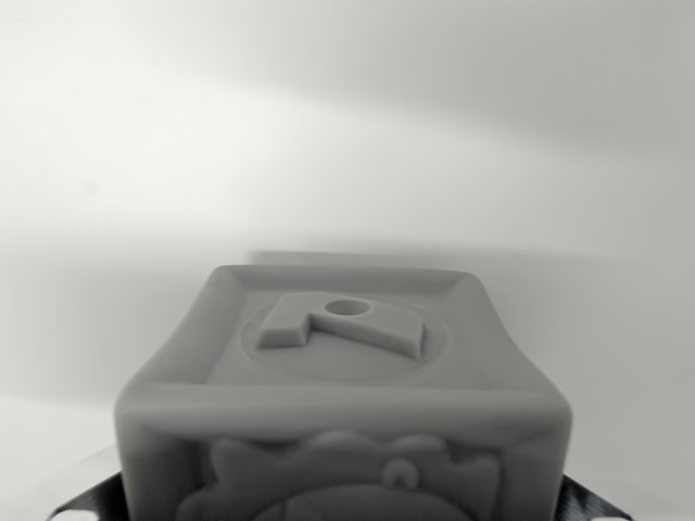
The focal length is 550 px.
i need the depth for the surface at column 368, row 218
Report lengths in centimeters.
11.9 cm
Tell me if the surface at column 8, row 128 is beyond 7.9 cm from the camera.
yes
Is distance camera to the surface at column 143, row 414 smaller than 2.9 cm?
no
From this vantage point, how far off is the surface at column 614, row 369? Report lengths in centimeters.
12.8 cm
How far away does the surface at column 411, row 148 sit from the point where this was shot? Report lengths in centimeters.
11.5 cm
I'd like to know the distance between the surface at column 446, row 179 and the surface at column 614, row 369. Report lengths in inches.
2.4 in
